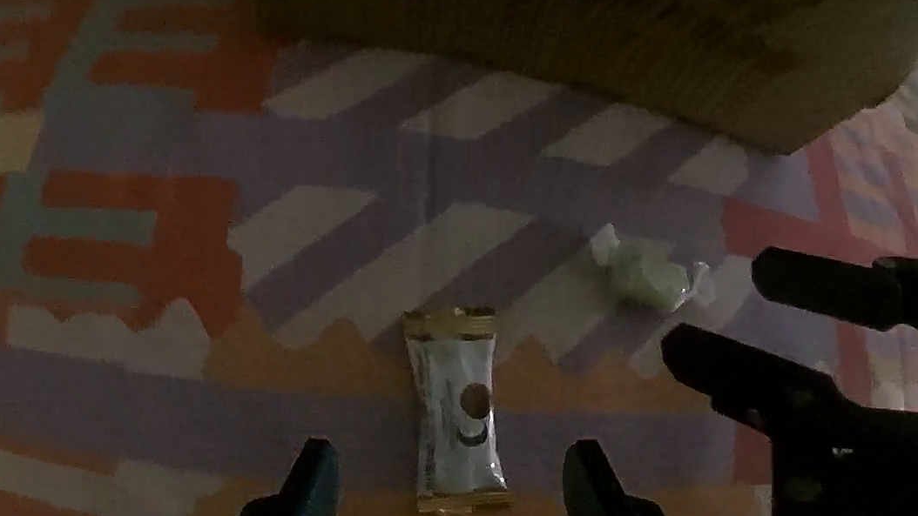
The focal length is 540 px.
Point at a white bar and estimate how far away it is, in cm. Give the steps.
Pixel: (461, 415)
Opposite edges: (448, 311), (464, 513)
Apparent size = √((464 − 448)² + (513 − 311)²) = 203 px
Actual size ≈ 5.8 cm
Depth = focal length × actual size ÷ apparent size = 540 × 5.8 ÷ 203 = 15.4 cm
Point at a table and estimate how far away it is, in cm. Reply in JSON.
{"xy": [50, 265], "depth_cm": 13.5}
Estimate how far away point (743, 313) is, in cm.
18.2
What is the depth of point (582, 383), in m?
0.162
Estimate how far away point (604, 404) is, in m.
0.162
